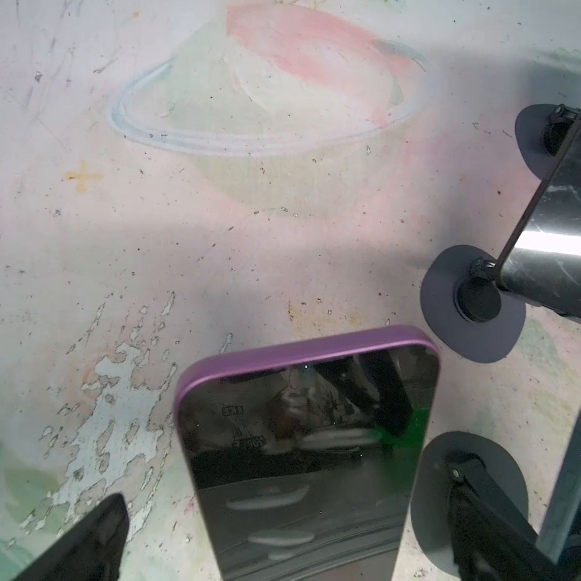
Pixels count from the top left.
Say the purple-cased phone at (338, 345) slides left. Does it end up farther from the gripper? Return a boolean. false
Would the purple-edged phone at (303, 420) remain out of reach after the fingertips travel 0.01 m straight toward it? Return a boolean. true
